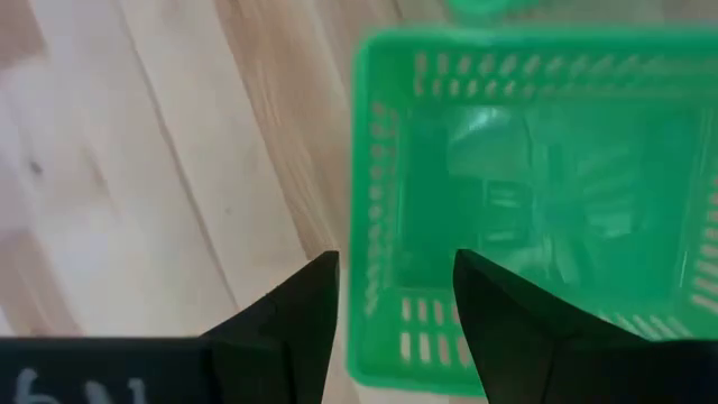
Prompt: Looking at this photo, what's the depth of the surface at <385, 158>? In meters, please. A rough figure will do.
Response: 0.16

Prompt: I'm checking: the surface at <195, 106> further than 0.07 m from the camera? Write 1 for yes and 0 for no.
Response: 1

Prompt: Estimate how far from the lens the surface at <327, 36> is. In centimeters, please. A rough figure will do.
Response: 17

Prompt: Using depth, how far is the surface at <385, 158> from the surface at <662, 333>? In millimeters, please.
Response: 145

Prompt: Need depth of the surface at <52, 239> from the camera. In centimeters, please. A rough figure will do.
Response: 20

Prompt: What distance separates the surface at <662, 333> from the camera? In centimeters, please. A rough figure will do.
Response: 16

